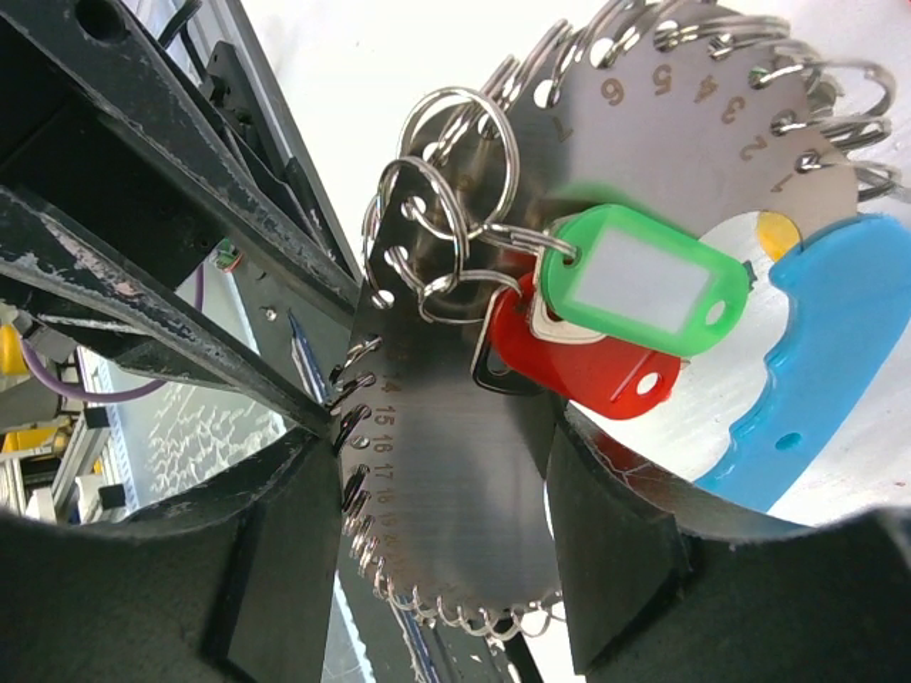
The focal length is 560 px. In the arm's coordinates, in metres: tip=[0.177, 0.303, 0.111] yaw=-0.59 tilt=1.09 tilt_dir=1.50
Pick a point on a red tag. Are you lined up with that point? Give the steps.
Red tag: pixel (599, 376)
Spot straight below the gripper: (622, 383)
Error right in the picture ≈ 0.047 m (measured in the arm's xy plane; from this camera angle, the point appears left of the landing spot)
Error up in the picture ≈ 0.011 m
Picture right, in the arm's axes = (cos(yaw), sin(yaw)) = (cos(-0.59), sin(-0.59)) = (0.831, -0.556)
Picture up, in the arm's axes = (-sin(yaw), cos(yaw)) = (0.556, 0.831)
Move = error right × picture right + error up × picture up = 0.047 × (0.831, -0.556) + 0.011 × (0.556, 0.831) = (0.045, -0.017) m
New position = tip + move = (0.177, 0.303) + (0.045, -0.017) = (0.222, 0.286) m
Length of the move = √(0.045² + (-0.017)²) = 0.048 m
Lined up (within 0.02 m)? 0.048 ≥ 0.02, so no
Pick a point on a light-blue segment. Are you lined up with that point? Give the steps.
Light-blue segment: pixel (812, 357)
Spot straight below the gripper: (622, 383)
Error right in the picture ≈ 0.078 m
Error up in the picture ≈ 0.014 m
Picture right, in the arm's axes = (cos(yaw), sin(yaw)) = (cos(-0.59), sin(-0.59)) = (0.831, -0.556)
Picture up, in the arm's axes = (-sin(yaw), cos(yaw)) = (0.556, 0.831)
Move = error right × picture right + error up × picture up = 0.078 × (0.831, -0.556) + 0.014 × (0.556, 0.831) = (0.073, -0.032) m
New position = tip + move = (0.177, 0.303) + (0.073, -0.032) = (0.250, 0.271) m
Length of the move = √(0.073² + (-0.032)²) = 0.080 m
Lined up (within 0.02 m)? 0.080 ≥ 0.02, so no
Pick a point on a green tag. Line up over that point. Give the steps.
Green tag: pixel (648, 279)
Spot straight below the gripper: (622, 383)
Error right in the picture ≈ 0.058 m
Error up in the picture ≈ 0.030 m
Picture right, in the arm's axes = (cos(yaw), sin(yaw)) = (cos(-0.59), sin(-0.59)) = (0.831, -0.556)
Picture up, in the arm's axes = (-sin(yaw), cos(yaw)) = (0.556, 0.831)
Move = error right × picture right + error up × picture up = 0.058 × (0.831, -0.556) + 0.030 × (0.556, 0.831) = (0.065, -0.007) m
New position = tip + move = (0.177, 0.303) + (0.065, -0.007) = (0.242, 0.296) m
Length of the move = √(0.065² + (-0.007)²) = 0.065 m
Already lined up (within 0.02 m)? 0.065 ≥ 0.02, so no
